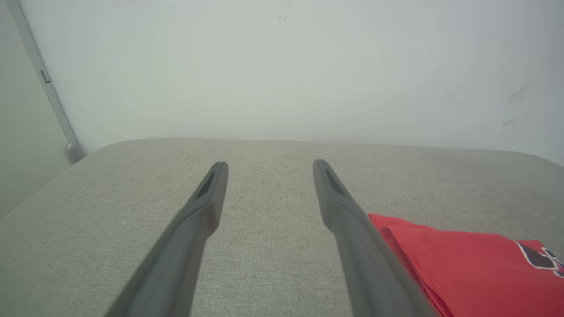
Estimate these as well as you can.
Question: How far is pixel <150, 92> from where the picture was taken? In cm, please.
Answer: 62.6cm

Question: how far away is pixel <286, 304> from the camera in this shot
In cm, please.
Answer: 19.8cm

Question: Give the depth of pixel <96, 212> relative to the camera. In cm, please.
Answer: 28.2cm

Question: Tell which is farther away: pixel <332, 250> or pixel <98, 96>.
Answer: Pixel <98, 96>

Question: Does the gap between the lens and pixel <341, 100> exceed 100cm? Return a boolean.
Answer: False

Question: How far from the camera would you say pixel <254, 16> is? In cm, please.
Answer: 53.0cm

